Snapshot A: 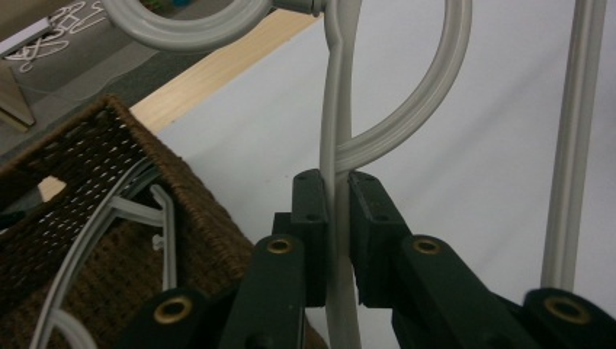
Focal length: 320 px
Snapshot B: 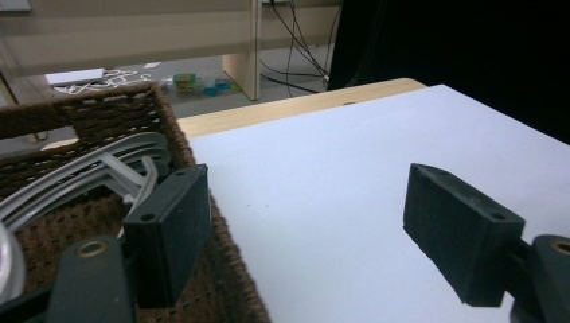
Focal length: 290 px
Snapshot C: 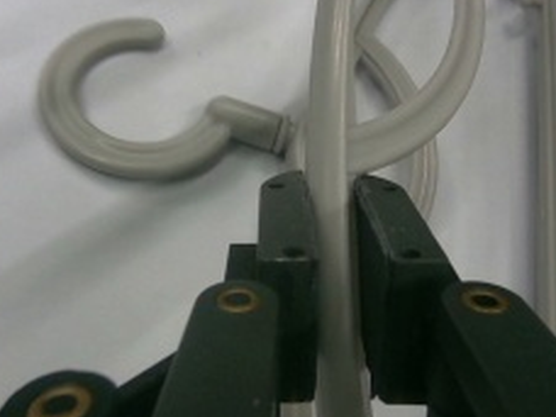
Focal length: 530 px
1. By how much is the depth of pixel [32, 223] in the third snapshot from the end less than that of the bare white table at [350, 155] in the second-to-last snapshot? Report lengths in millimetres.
154 mm
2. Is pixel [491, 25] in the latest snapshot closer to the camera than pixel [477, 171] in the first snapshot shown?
Yes
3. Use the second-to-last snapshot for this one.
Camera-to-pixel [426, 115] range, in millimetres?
581 mm
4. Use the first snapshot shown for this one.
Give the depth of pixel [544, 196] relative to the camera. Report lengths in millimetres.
308 mm
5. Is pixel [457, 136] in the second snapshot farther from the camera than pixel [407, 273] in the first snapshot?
Yes
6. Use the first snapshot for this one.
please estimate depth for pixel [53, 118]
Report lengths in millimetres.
1519 mm
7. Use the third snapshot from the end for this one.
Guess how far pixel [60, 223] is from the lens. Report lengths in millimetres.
316 mm
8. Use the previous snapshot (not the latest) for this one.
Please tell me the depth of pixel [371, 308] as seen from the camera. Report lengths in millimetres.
267 mm
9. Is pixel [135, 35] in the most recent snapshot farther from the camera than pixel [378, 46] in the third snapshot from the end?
No
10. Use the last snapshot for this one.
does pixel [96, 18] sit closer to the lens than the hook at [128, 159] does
No
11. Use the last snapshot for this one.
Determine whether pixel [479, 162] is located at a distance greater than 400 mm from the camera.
No
